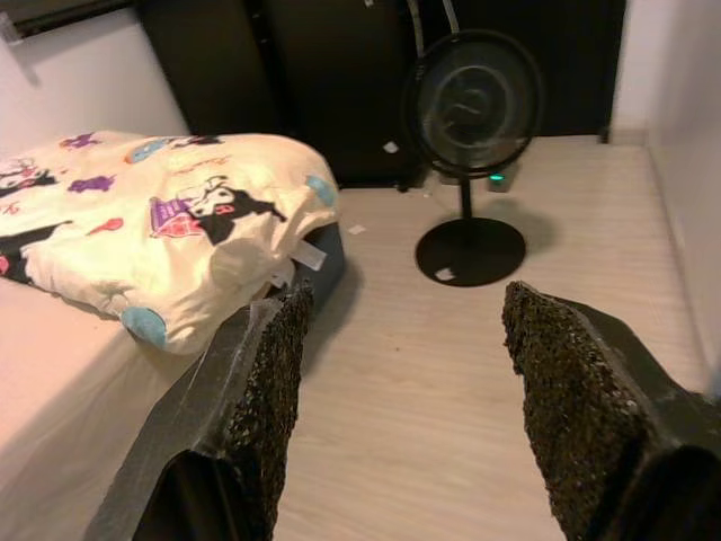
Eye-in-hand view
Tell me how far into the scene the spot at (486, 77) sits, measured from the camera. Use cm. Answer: Around 108.2 centimeters.
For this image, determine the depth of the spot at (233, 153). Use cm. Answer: Around 109.7 centimeters.
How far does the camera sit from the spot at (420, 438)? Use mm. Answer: Around 962 millimeters.
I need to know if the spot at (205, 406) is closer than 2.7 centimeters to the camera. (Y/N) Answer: N.
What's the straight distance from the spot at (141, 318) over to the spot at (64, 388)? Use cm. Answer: Around 14.2 centimeters.
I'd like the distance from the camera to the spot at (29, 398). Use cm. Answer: Around 66.0 centimeters.
